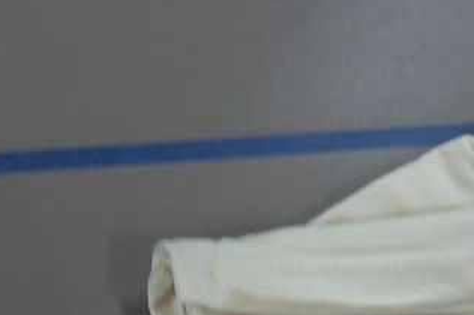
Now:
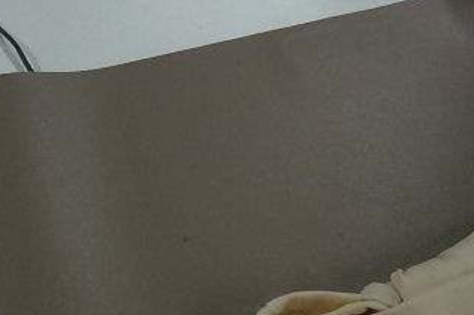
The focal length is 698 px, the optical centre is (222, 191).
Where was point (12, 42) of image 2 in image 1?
out of view
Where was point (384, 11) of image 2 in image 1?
out of view
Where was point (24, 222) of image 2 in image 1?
out of view
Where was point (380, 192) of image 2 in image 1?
out of view
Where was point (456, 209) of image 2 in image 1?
out of view
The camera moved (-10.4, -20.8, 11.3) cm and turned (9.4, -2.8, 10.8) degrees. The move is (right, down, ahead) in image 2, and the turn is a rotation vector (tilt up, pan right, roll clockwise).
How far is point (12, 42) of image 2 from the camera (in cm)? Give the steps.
In image 1: out of view, so can't triangulate
Depth ≈ 53.7 cm
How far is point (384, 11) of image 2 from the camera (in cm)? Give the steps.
In image 1: out of view, so can't triangulate
Depth ≈ 40.0 cm
